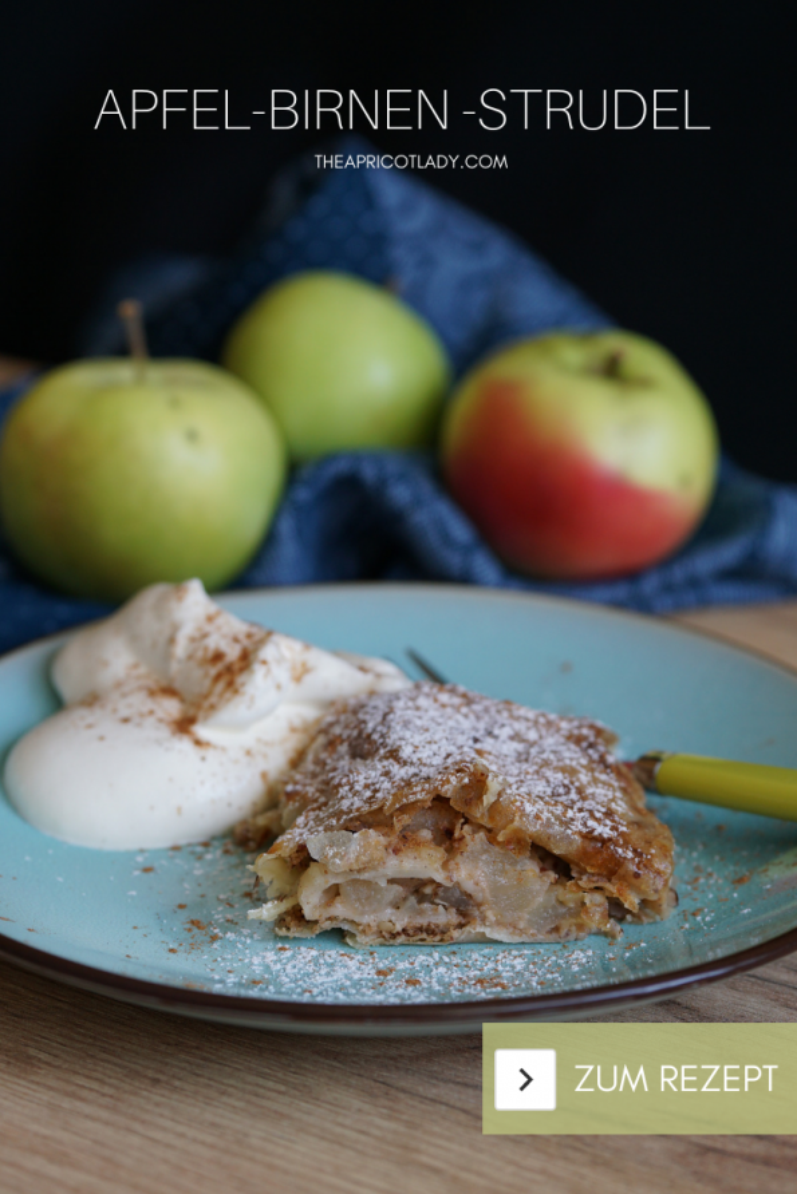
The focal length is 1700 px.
> Need the closer of the green apple seen at (582, 454) and the dollop of whipped cream to the camera. Format: JSON
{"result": "dollop of whipped cream"}
> Need the closer of the slice of apple strudel and the apple stem seen at (134, 331) to the camera. Format: JSON
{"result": "slice of apple strudel"}
> Need the closer of the surface at (721, 673) and the surface at (387, 794) to the camera. Format: JSON
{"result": "surface at (387, 794)"}
> Need the closer of the surface at (784, 641) and the surface at (599, 897) to the camera. Format: JSON
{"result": "surface at (599, 897)"}
> Give me the direct distance from the apple stem seen at (134, 331) to the slice of apple strudel seen at (462, 827). (in centimeters) Format: JSON
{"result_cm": 22.2}
> Estimate the true distance between the green apple seen at (582, 454) and the dollop of whipped cream seen at (174, 722). (in centimeters) Format: JSON
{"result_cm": 18.3}
> Determine the distance from the surface at (387, 794) to the surface at (721, 673). (in centimeters) Format: JSON
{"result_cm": 12.2}
